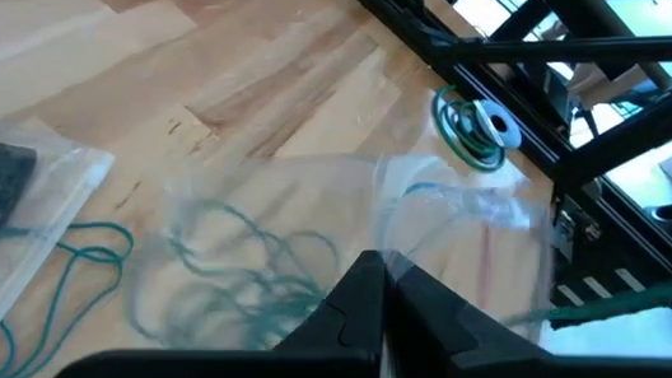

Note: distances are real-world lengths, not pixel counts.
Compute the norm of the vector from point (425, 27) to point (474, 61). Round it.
7 centimetres
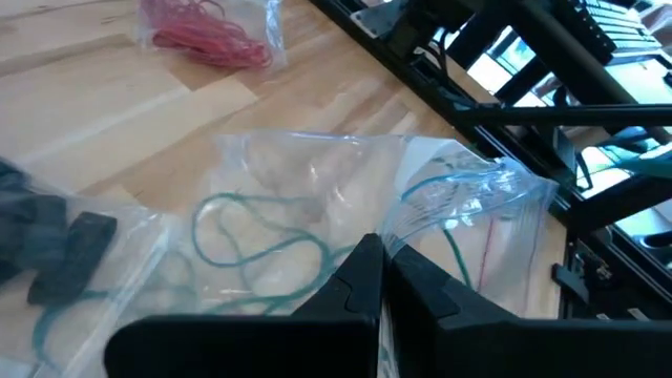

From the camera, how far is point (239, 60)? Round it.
36 centimetres
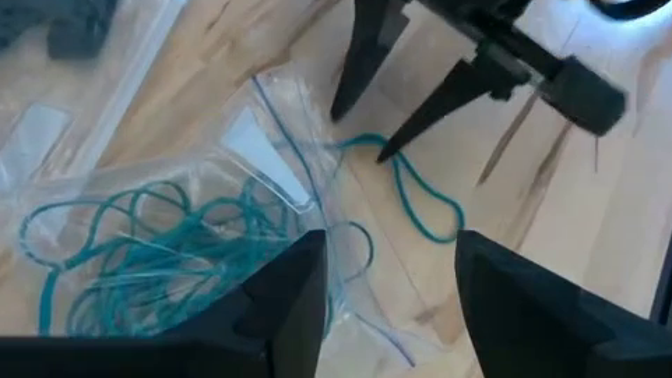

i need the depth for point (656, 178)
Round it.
33 centimetres
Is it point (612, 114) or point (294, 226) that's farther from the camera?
point (294, 226)
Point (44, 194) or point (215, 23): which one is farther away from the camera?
point (215, 23)
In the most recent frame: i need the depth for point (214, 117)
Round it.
24 centimetres
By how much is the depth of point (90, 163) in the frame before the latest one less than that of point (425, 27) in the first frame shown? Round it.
27 centimetres
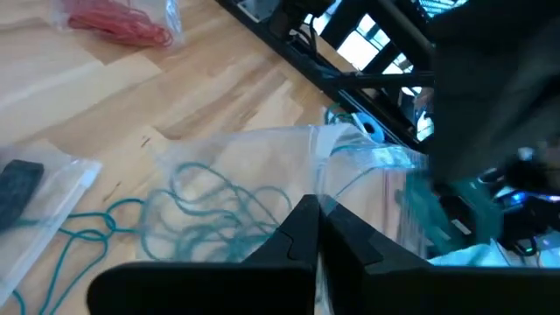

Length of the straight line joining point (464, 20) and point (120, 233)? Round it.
28 centimetres
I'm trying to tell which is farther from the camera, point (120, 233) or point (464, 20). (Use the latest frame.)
point (120, 233)
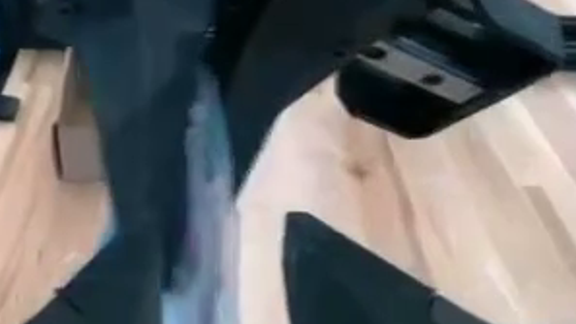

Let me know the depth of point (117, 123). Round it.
13 centimetres
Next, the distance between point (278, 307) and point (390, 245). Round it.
10 centimetres
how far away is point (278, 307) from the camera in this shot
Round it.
38 centimetres
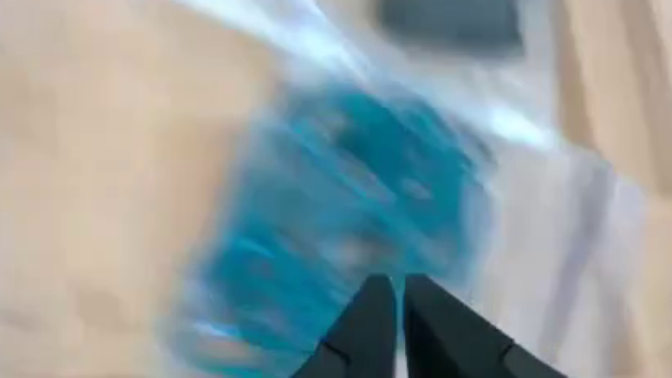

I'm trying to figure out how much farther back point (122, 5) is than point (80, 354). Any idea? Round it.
3 centimetres
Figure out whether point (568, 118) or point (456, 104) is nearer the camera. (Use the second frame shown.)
point (568, 118)
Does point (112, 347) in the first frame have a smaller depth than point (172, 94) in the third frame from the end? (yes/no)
yes
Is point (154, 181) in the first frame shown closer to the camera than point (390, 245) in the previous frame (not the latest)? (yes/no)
yes
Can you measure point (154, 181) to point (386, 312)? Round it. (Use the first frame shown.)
24 centimetres
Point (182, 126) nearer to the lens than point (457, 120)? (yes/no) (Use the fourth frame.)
no
